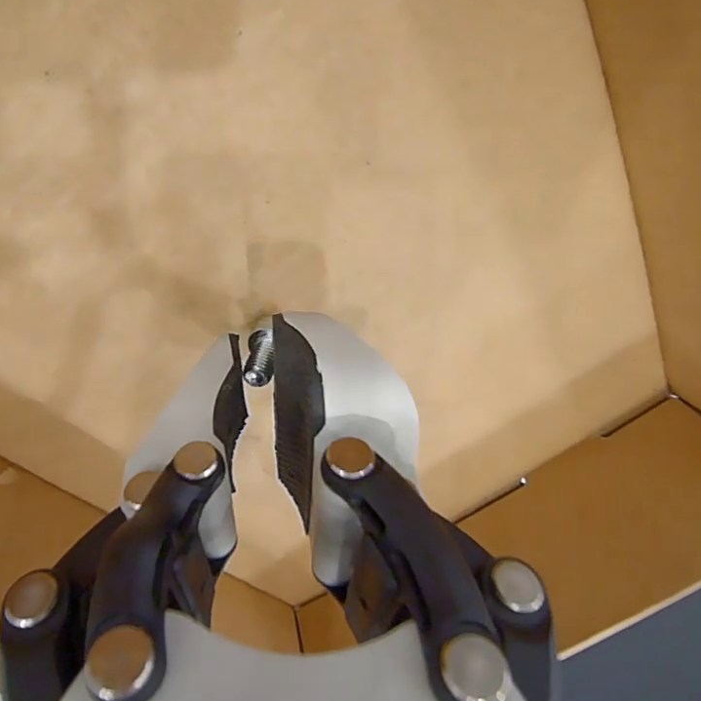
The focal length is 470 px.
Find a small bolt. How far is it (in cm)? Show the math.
Position in the image: (258, 357)
Opposite edges: (257, 387), (259, 329)
Apparent size = √((259 − 257)² + (387 − 329)²) = 58 px
Actual size ≈ 1.7 cm
Distance from the camera = focal length × actual size ÷ apparent size = 470 × 1.7 ÷ 58 = 13.8 cm
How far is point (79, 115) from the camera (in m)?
0.099
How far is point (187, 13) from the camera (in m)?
0.092
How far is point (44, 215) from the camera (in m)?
0.109
